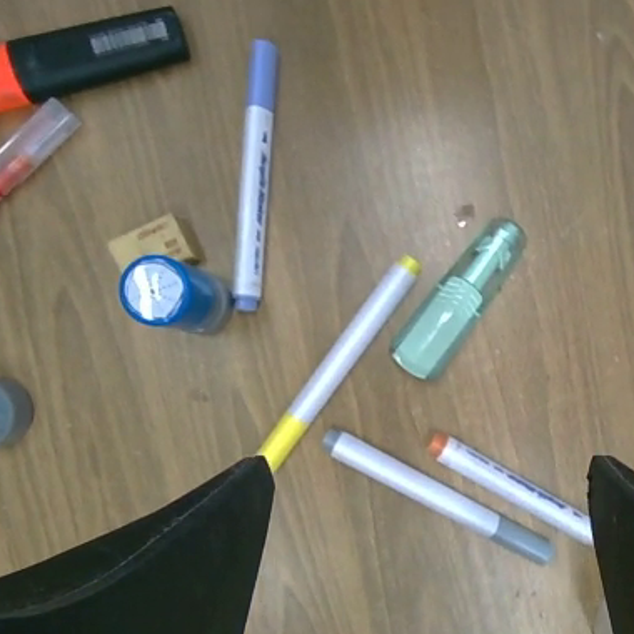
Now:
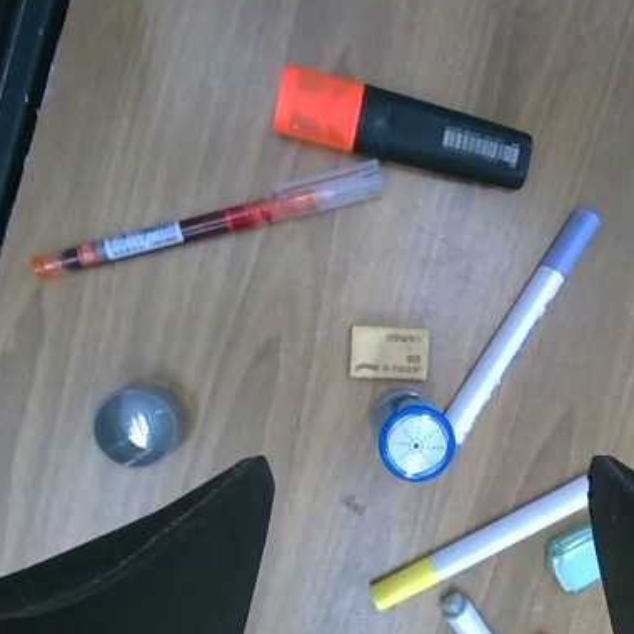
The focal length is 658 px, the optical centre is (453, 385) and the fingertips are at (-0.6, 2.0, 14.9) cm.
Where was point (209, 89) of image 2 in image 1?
out of view
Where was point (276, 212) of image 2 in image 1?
[1, 186]
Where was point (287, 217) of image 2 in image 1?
[15, 185]
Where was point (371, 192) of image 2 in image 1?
[68, 128]
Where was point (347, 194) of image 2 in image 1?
[50, 140]
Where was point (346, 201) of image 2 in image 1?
[52, 146]
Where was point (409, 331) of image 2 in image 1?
[155, 222]
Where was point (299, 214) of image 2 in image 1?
[21, 178]
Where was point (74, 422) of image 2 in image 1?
out of view
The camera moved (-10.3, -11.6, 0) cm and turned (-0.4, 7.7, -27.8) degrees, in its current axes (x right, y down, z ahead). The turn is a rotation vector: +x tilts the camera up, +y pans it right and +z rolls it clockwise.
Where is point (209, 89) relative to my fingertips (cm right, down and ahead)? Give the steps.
Same point in image 1: out of view, so can't triangulate
Depth by eye ~ 26.4 cm
Right of the camera ~ -9.9 cm
Down from the camera ~ -12.0 cm
From the fingertips = (right, down, depth) - fingertips = (-9.9, -12.0, 26.4) - (-0.6, 2.0, 14.9) = (-9.3, -14.0, 11.5) cm
If I closed now, would that point be between the fingertips? no
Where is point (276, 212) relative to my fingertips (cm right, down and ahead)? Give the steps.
Same point in image 1: (1, 186)
Lens distortion: small
With the camera's turn undone = (1, 186) rotated by (0.4, -7.7, 27.8) degrees = (27, -68)
Shift in y = -68 - 212 = -280 px
Pixels from centre = -68 - 385 = -453 px
Depth = (focal length * move down - pixels from centre * move ahead) / shift = (658 * (-11.6) - (-453) * 0) / (-280) = (-7632.8 - 0) / (-280) = -7632.8 / (-280) = 27.3 cm
Right of the camera = (x - centre x) * depth / focal length = (276 - 453) * 27.3 / 658 = -7.3 cm
Down from the camera = (y - centre y) * depth / focal length = (212 - 385) * 27.3 / 658 = -7.2 cm
From the fingertips = (right, down, depth) - fingertips = (-7.3, -7.2, 27.3) - (-0.6, 2.0, 14.9) = (-6.7, -9.2, 12.4) cm
If I closed now, would that point be between the fingertips? no
